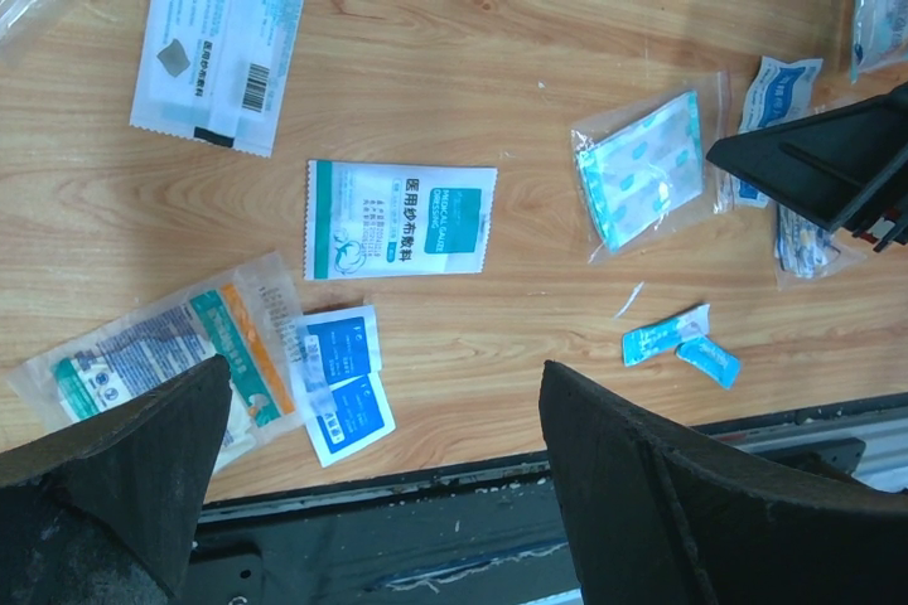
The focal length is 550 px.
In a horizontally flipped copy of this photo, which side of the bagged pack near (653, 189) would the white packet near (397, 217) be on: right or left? right
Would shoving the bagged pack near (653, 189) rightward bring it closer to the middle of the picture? no
